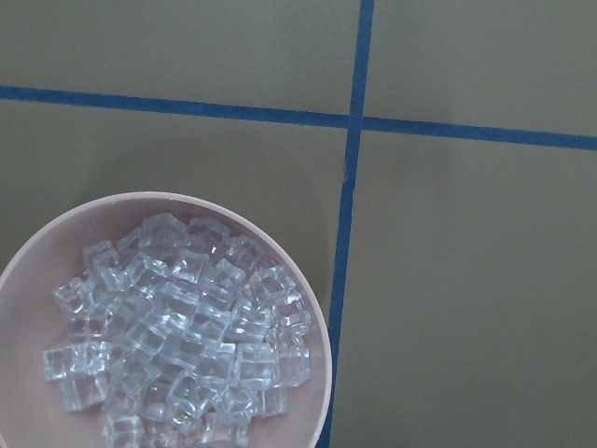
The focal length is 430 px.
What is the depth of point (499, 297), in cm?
33.5
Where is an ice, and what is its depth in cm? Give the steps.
Pixel: (81, 392)
Edges: (62, 397), (107, 388)
Size in pixels = √((107 − 62)² + (397 − 388)²) = 46 px
Actual size ≈ 3.0 cm
Distance from the camera = focal length × actual size ÷ size in pixels = 430 × 3.0 ÷ 46 = 28.0 cm
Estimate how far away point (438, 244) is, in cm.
33.3
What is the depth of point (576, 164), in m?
0.327
